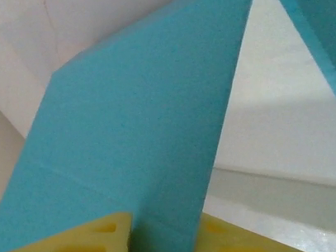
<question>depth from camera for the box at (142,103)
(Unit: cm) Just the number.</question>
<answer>10.9</answer>
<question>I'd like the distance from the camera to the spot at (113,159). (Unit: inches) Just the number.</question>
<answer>4.3</answer>
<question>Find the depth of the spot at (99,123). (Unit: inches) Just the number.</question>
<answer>5.1</answer>
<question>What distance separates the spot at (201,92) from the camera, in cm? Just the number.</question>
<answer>8.5</answer>
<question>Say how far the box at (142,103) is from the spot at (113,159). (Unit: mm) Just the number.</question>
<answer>21</answer>
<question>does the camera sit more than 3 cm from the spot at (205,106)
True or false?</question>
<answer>True.</answer>
